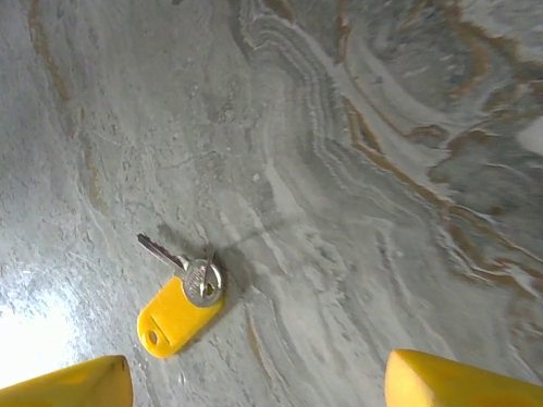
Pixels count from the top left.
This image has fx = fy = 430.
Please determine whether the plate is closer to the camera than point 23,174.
I can't tell, because I don't see any plate.

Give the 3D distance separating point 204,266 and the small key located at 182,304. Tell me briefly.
Going straight from point 204,266 to the small key located at 182,304 covers 1.9 cm.

